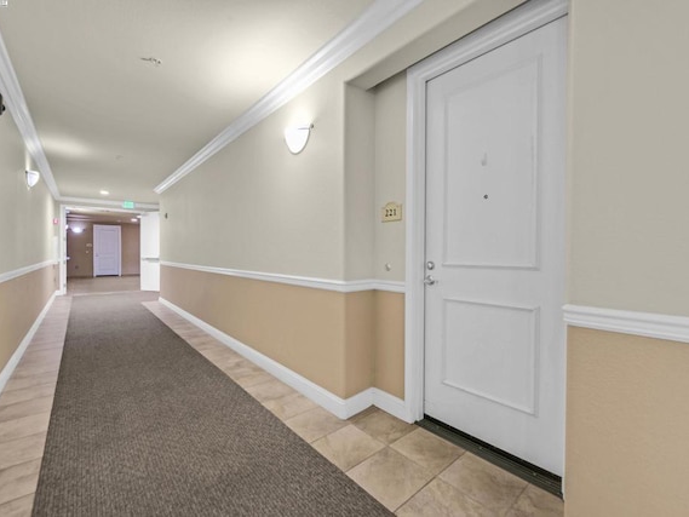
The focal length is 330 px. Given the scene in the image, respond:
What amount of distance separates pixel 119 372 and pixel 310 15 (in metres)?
3.27

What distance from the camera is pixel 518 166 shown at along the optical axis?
163cm

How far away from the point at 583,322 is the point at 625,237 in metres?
0.33

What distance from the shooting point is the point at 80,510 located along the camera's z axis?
142 centimetres

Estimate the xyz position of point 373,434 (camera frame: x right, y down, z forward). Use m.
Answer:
(0.18, 1.08, 2.00)

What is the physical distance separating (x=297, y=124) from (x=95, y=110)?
218 cm

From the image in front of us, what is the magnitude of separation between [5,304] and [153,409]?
1.77 metres

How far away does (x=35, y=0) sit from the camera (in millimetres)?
1833

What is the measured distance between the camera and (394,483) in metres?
1.57

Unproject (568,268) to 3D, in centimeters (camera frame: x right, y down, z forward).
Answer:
(85, 4, 120)

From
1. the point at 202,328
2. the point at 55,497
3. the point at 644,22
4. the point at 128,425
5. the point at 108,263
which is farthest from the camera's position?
the point at 108,263

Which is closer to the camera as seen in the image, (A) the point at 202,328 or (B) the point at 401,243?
(B) the point at 401,243

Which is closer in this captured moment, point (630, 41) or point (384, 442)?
point (630, 41)

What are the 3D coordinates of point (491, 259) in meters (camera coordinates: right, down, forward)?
(0.81, 0.01, 1.76)

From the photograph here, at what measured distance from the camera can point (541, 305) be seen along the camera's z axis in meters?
1.57

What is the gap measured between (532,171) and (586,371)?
95cm

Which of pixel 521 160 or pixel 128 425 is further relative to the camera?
pixel 128 425

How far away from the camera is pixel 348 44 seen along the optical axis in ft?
6.90

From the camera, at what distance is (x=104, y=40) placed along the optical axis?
218 centimetres

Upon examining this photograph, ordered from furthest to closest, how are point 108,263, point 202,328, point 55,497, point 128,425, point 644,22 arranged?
point 108,263 > point 202,328 > point 128,425 > point 55,497 > point 644,22

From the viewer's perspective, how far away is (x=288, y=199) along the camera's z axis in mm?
2761

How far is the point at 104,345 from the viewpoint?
390cm

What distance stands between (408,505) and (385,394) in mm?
869
